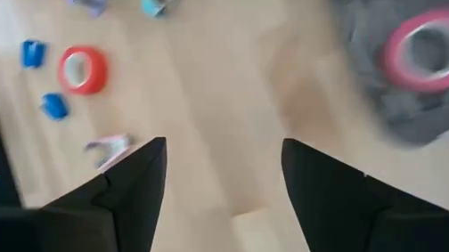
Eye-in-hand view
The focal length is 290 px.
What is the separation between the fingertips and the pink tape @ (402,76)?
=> Looks like 21.0 cm.
